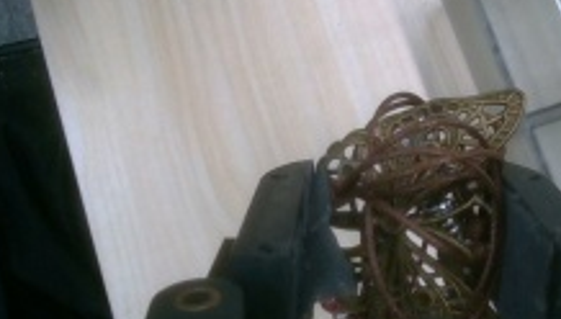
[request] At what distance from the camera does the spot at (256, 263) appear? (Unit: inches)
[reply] 2.8
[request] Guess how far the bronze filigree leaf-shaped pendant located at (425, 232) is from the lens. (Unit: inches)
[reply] 3.5
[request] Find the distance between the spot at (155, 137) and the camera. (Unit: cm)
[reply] 22.5
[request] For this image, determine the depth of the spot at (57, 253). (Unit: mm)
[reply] 321
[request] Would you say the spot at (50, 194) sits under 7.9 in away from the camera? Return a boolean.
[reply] False
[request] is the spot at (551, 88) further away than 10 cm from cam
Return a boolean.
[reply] True
